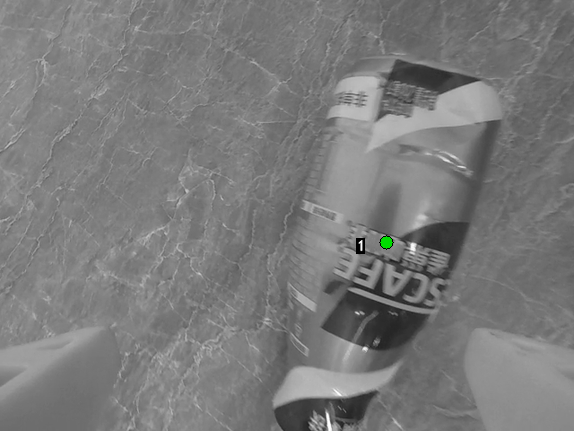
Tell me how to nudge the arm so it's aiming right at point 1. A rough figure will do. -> 3 centimeters right and 2 centimeters up to line up with point 1.
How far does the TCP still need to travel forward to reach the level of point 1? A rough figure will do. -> 2 centimeters.
